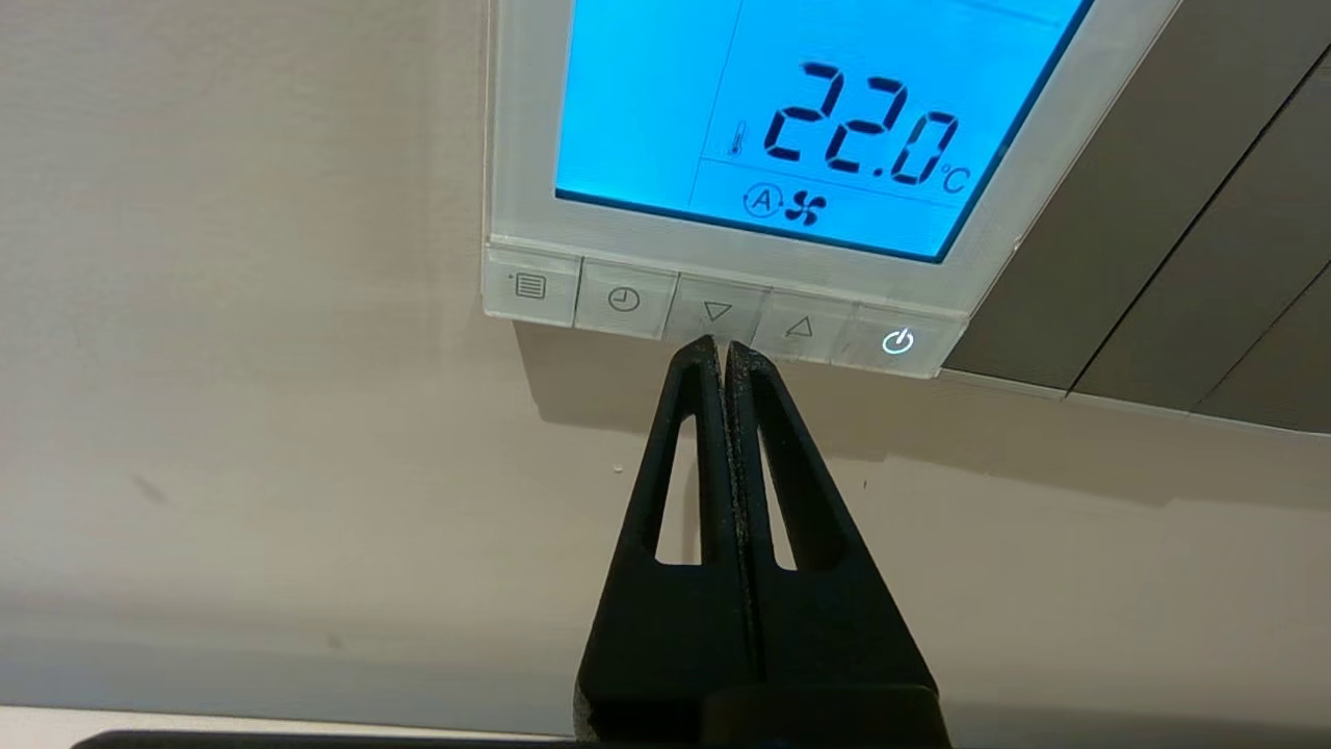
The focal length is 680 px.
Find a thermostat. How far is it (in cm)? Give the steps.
Position in the image: (778, 164)
Endpoints: (488, 188), (1054, 188)
Apparent span = 1054 - 488 = 566 px
Physical span ≈ 8.6 cm
Distance from the camera = focal length * physical span / apparent span = 680 * 8.6 / 566 = 10.3 cm
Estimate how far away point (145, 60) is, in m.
0.106
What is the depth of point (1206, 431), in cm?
16.7
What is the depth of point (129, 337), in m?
0.143
